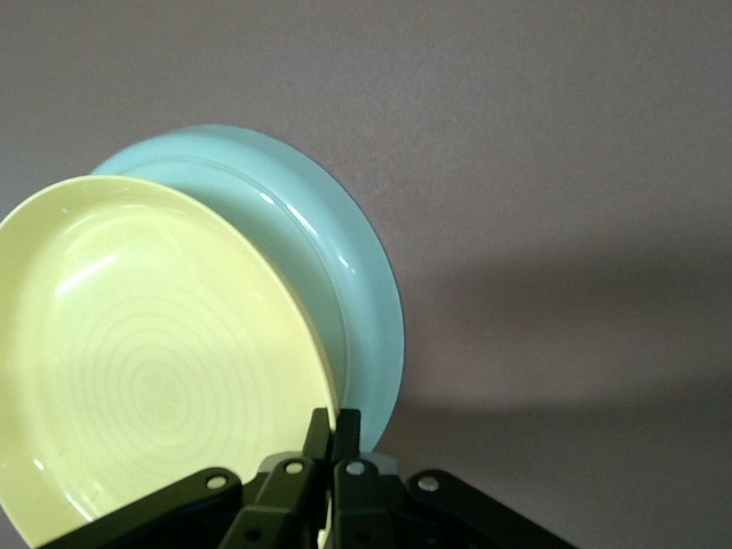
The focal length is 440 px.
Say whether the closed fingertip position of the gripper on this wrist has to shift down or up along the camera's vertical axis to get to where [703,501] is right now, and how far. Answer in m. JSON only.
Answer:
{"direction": "down", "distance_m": 0.020}

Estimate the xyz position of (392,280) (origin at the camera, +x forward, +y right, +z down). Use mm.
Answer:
(178, 10, 2)

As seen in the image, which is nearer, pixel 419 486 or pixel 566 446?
pixel 419 486

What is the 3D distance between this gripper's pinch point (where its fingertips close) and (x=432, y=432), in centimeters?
4.2

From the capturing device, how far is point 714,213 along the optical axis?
0.14 m

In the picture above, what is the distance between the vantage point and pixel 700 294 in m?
0.15

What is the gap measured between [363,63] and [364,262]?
0.08m

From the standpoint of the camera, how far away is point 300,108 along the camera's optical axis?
182 millimetres

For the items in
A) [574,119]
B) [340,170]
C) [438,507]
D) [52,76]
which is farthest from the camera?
[52,76]

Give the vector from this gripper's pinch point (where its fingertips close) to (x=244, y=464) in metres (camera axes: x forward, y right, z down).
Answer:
(0.005, -0.037, 0.013)

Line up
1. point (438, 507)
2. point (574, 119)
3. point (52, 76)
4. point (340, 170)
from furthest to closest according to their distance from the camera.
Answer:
point (52, 76)
point (340, 170)
point (574, 119)
point (438, 507)

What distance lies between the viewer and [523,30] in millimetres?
154

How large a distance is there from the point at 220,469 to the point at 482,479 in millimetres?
111

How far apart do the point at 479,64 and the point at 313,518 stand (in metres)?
0.16

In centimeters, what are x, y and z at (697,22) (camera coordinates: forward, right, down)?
(13.9, 10.4, -8.0)

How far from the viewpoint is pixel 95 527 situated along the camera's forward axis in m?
0.10

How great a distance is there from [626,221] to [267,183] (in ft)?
0.42

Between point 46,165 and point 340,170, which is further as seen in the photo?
point 46,165

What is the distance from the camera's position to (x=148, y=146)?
182mm

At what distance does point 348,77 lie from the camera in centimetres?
17.5

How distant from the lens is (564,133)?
0.15 metres

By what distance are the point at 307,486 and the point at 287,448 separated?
2.26 inches

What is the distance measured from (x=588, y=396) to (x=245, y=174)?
151mm

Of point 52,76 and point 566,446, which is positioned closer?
point 566,446

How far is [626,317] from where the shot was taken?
156mm

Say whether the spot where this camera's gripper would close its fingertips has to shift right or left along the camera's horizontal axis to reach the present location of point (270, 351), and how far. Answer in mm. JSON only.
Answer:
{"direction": "left", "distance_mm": 24}

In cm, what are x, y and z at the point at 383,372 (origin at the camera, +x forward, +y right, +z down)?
(17.2, 0.6, 3.7)
